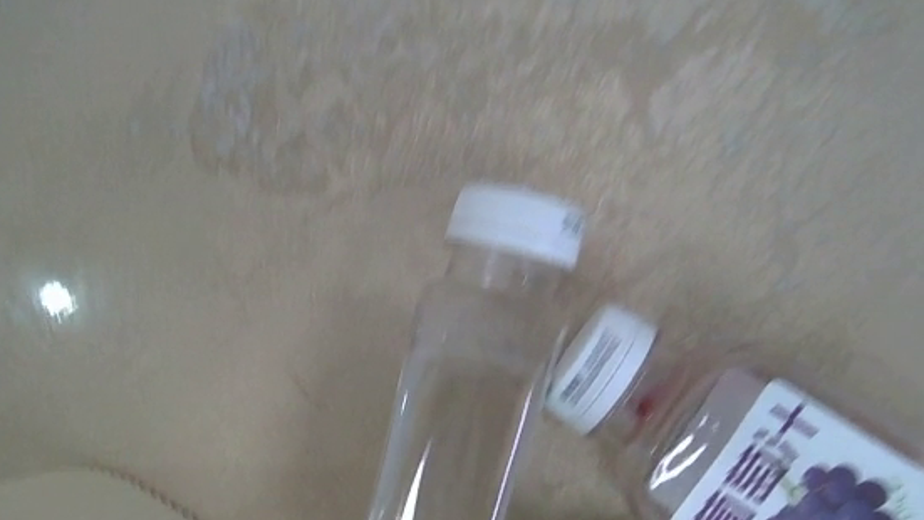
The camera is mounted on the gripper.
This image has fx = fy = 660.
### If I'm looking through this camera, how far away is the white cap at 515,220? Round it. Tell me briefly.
About 7 inches from the camera.

